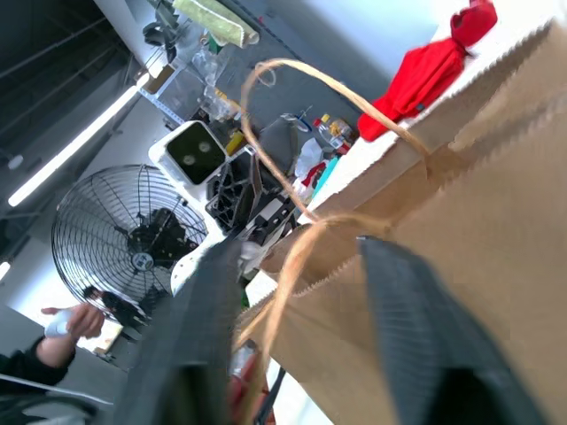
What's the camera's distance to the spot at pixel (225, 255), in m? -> approximately 0.083 m
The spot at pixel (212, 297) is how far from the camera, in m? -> approximately 0.071 m
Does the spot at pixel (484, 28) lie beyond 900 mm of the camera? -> no
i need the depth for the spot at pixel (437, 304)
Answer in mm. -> approximately 69 mm
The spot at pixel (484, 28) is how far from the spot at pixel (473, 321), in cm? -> approximately 68.2 cm
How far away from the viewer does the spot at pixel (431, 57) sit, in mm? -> approximately 665 mm
